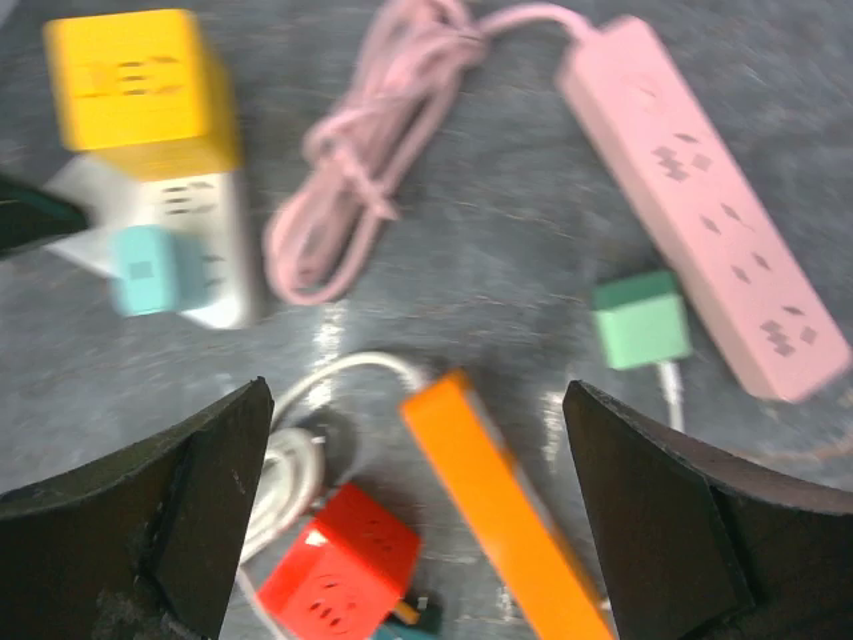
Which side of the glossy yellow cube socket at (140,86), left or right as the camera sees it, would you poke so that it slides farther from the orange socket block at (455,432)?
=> right
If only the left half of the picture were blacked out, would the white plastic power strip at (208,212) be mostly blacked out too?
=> yes
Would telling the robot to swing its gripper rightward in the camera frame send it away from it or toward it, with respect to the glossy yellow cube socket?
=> away from it
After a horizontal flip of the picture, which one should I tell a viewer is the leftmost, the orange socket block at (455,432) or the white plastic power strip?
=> the orange socket block
